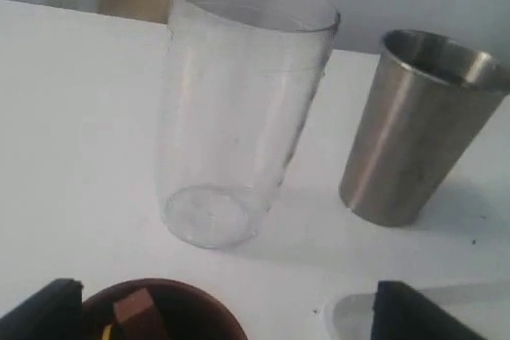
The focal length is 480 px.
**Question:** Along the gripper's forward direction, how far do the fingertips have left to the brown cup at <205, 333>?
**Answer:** 2.2 inches

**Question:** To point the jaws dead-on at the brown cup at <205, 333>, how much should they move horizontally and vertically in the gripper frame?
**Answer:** left by 0.3 inches; down by 2.0 inches

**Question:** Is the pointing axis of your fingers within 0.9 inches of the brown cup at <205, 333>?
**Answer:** no

